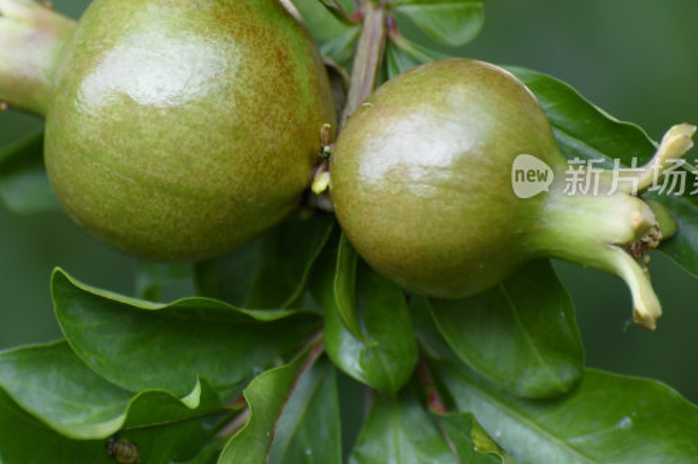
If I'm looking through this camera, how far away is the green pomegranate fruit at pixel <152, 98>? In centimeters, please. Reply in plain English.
The camera sees the green pomegranate fruit at pixel <152, 98> at a depth of 21.2 centimeters.
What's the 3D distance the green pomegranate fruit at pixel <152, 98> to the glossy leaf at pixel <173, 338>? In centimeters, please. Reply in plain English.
The segment joining the green pomegranate fruit at pixel <152, 98> and the glossy leaf at pixel <173, 338> has a length of 3.7 centimeters.
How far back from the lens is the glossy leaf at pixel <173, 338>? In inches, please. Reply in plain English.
The z-distance from the camera to the glossy leaf at pixel <173, 338> is 8.8 inches.
